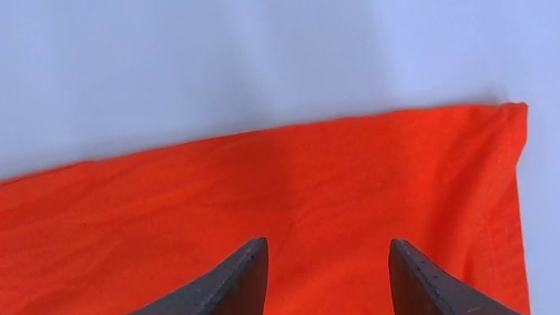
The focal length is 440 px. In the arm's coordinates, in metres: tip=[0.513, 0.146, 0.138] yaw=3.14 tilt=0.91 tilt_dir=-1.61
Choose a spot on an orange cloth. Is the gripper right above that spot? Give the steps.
Orange cloth: at (78, 245)
Spot straight below the gripper: (313, 225)
Gap right in the picture ≈ -0.150 m
Gap up in the picture ≈ -0.012 m
Picture right, in the arm's axes = (cos(yaw), sin(yaw)) = (cos(3.14), sin(3.14)) = (-1.000, 0.002)
Picture up, in the arm's axes = (-sin(yaw), cos(yaw)) = (-0.002, -1.000)
Move = gap right · picture right + gap up · picture up = -0.150 · (-1.000, 0.002) + (-0.012) · (-0.002, -1.000) = (0.150, 0.012) m
Goal = tip + move = (0.513, 0.146) + (0.150, 0.012) = (0.663, 0.158) m
Distance to move = √(0.150² + 0.012²) = 0.150 m
Lined up (within 0.02 m)? 0.150 ≥ 0.02, so no
